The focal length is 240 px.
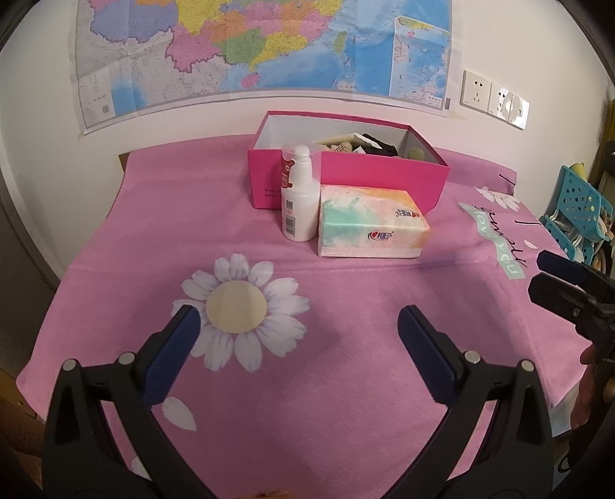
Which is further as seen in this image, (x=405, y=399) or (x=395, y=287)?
(x=395, y=287)

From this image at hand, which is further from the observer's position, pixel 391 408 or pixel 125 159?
pixel 125 159

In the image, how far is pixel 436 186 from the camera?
0.987 feet

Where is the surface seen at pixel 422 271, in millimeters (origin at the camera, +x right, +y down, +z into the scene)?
(149, 35, 257)

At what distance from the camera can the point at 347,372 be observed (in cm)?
17.7

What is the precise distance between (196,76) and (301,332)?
0.487 m

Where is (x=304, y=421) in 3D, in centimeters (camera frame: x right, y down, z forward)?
(0.5, 13.9, 14.6)

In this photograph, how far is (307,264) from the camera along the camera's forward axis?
0.265 metres

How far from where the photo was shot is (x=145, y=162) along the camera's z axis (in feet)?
1.415

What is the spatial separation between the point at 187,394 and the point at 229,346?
6.1 centimetres

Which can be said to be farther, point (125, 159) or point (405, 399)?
point (125, 159)

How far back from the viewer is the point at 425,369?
3.02 inches

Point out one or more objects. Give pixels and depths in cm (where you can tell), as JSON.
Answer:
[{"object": "white bottle", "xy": [298, 200], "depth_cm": 25.7}, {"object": "pastel tissue pack", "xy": [369, 227], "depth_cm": 24.0}, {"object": "blue basket", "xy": [580, 207]}, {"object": "pink tablecloth", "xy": [154, 230], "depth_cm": 31.0}, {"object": "pink box", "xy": [384, 177], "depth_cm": 29.4}]

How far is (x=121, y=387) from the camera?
0.046 meters

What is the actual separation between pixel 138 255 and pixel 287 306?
8.54 inches

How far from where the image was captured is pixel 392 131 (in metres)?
0.405

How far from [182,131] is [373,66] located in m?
0.419

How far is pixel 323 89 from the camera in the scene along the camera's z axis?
386 millimetres
